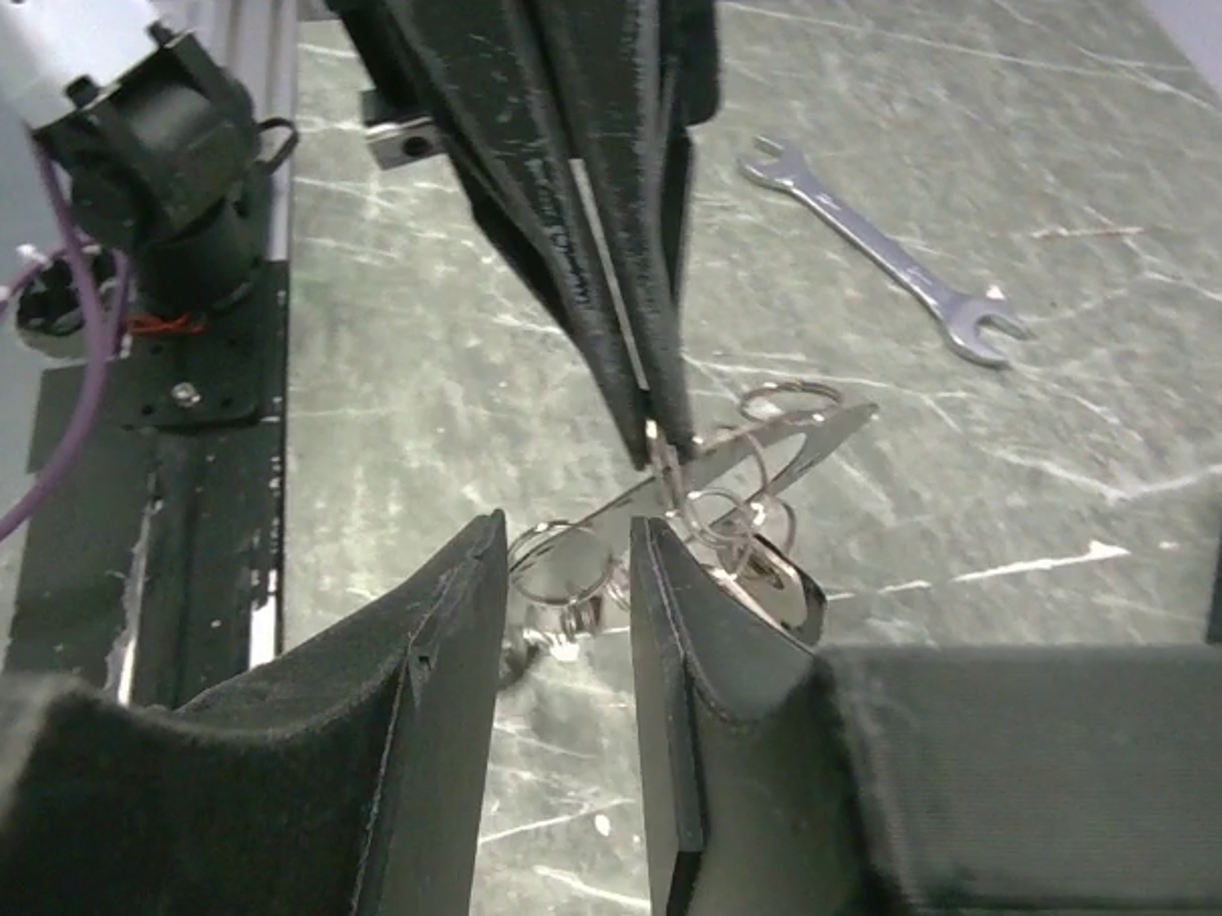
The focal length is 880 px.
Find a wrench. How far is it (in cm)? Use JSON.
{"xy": [963, 311], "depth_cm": 53.5}
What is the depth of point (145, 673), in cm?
39.1
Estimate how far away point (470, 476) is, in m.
0.459
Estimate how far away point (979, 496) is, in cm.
47.2
